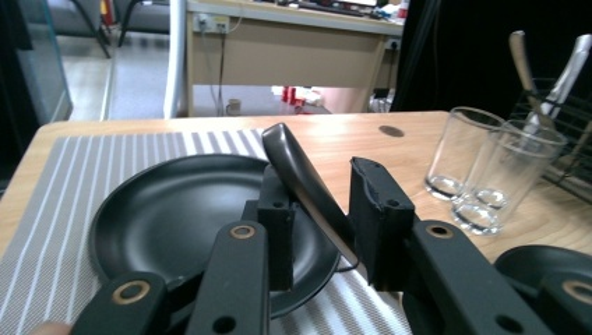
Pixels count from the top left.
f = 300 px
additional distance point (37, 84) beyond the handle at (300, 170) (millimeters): 1052
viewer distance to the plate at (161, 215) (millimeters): 282
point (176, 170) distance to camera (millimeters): 322
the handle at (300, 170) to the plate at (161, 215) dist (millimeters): 236
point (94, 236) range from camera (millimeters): 228
